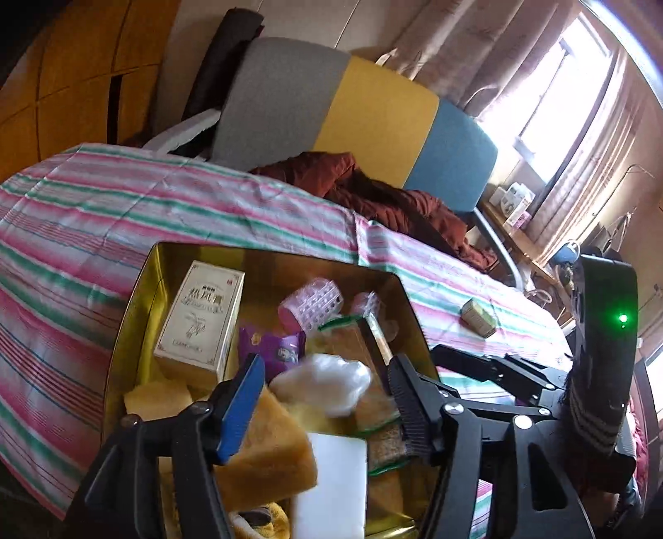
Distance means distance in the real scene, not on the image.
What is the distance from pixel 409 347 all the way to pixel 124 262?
13.25 inches

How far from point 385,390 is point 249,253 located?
17.9cm

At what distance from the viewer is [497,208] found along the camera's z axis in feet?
3.83

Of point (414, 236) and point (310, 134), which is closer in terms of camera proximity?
point (414, 236)

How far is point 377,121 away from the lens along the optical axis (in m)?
0.75

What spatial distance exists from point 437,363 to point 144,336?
25.9 cm

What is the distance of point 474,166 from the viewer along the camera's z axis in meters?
0.85

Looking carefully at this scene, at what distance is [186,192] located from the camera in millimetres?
338

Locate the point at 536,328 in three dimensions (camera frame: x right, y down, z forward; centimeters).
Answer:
(58.4, 10.7, 52.0)

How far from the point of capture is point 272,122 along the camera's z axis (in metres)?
0.75

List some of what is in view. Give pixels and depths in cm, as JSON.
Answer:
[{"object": "gold tin", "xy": [137, 299], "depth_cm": 17.1}, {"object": "cream carton", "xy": [201, 313], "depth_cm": 17.9}]

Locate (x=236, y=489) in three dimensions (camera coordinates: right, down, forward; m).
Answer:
(-0.044, 0.098, 0.091)

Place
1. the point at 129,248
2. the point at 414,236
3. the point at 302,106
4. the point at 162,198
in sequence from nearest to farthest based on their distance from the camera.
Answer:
the point at 129,248
the point at 162,198
the point at 414,236
the point at 302,106

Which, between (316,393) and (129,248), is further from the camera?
(129,248)

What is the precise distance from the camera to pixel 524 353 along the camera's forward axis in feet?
1.37

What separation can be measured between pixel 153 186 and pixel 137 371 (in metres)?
0.30

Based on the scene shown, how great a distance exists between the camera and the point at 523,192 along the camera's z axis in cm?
98.1

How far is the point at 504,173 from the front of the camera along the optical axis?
3.632 feet
